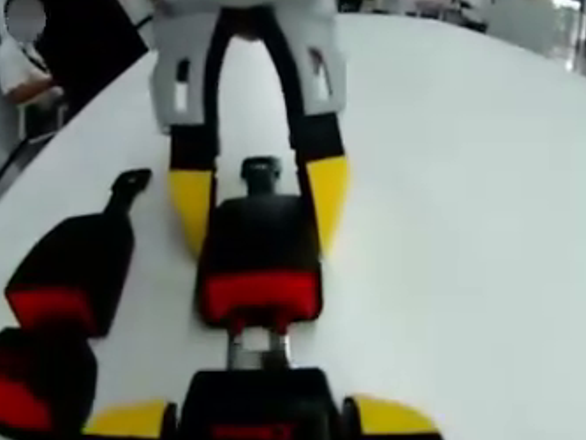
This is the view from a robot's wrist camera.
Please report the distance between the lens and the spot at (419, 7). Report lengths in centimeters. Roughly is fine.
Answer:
434 cm
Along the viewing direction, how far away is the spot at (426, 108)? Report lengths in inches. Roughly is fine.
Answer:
15 in
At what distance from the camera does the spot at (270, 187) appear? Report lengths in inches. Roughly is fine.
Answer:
9 in
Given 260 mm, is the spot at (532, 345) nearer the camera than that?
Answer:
Yes
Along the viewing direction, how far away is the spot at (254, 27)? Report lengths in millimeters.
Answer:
176 mm
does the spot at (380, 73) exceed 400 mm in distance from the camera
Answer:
Yes
